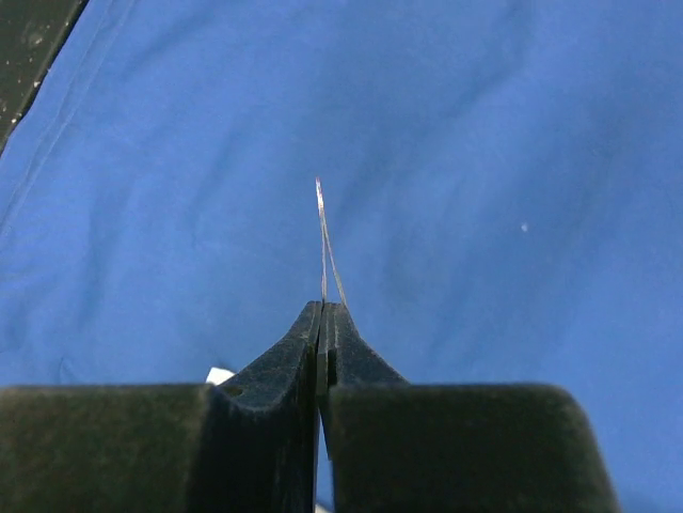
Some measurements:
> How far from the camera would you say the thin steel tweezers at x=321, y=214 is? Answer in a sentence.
The thin steel tweezers at x=321, y=214 are at a depth of 23.4 cm.
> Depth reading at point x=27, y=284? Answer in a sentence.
In camera coordinates, point x=27, y=284 has a depth of 23.3 cm.
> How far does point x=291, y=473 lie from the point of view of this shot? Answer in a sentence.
Relative to the camera, point x=291, y=473 sits at a depth of 6.2 cm.
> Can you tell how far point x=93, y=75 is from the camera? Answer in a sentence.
The camera is separated from point x=93, y=75 by 23.6 cm.
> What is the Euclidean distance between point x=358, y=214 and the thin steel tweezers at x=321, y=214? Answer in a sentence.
The segment joining point x=358, y=214 and the thin steel tweezers at x=321, y=214 has a length of 2.0 cm.
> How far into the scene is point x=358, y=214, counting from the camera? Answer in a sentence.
From the look of it, point x=358, y=214 is 23.4 cm from the camera.
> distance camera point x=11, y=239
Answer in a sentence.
Seen from the camera, point x=11, y=239 lies at a depth of 23.4 cm.
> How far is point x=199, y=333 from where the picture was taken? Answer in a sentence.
Measured from the camera, point x=199, y=333 is 23.4 cm away.
